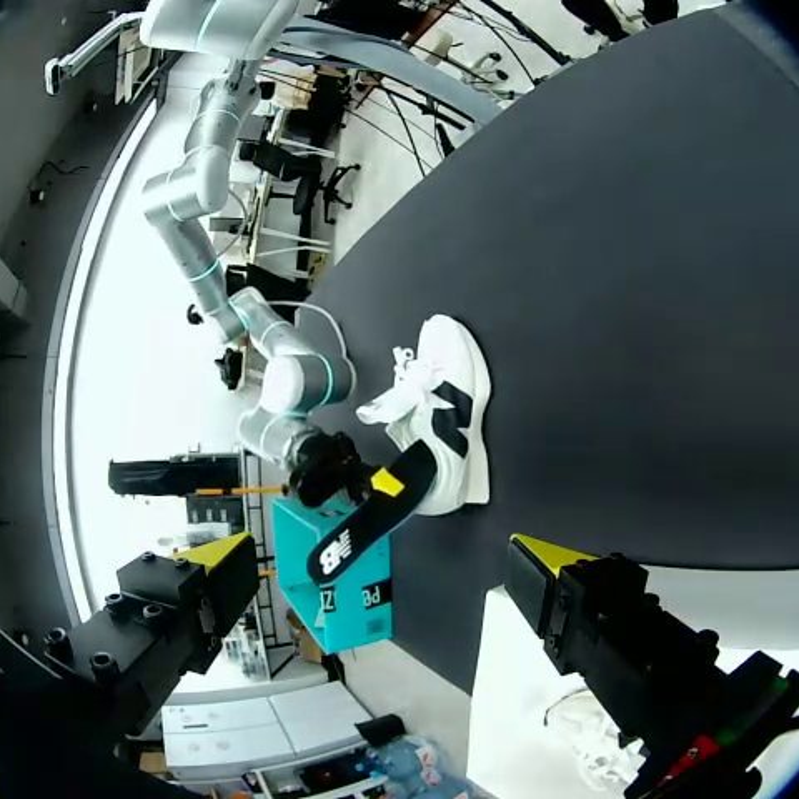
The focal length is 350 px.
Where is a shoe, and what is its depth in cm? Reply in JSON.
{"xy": [436, 400], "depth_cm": 46.6}
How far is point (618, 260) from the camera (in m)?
0.299
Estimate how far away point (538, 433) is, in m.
0.405
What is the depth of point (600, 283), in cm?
32.4
